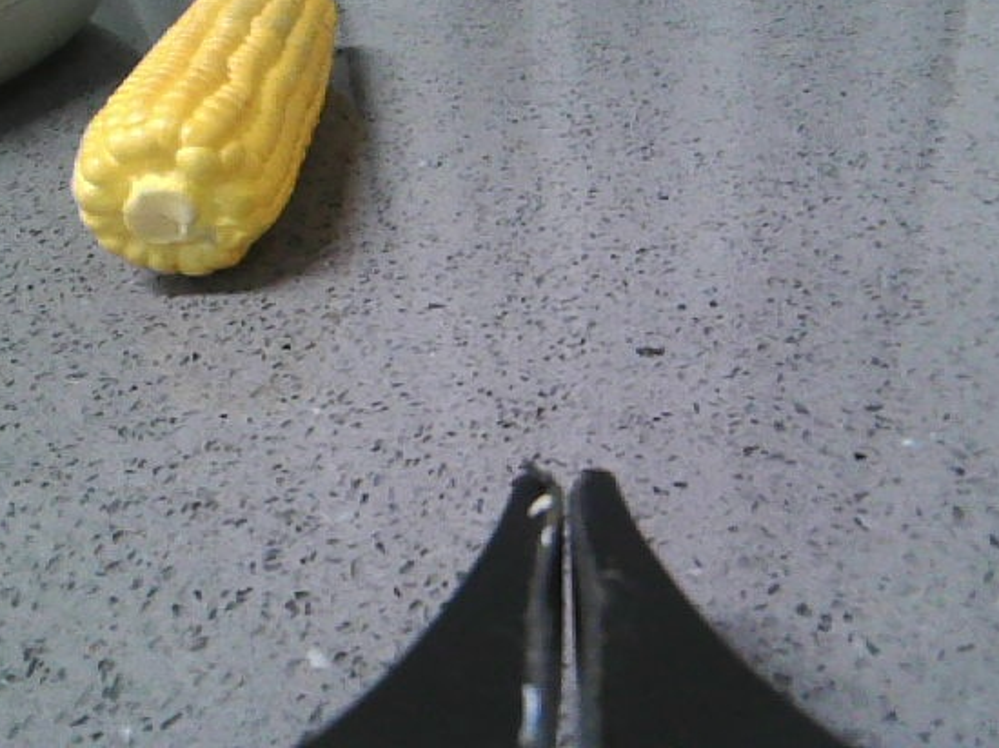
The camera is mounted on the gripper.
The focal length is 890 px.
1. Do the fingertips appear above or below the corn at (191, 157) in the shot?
Below.
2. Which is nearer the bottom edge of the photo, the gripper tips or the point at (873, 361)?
The gripper tips.
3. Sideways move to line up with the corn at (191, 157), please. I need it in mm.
83 mm left.
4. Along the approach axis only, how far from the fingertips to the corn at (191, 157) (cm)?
Around 10.5 cm.
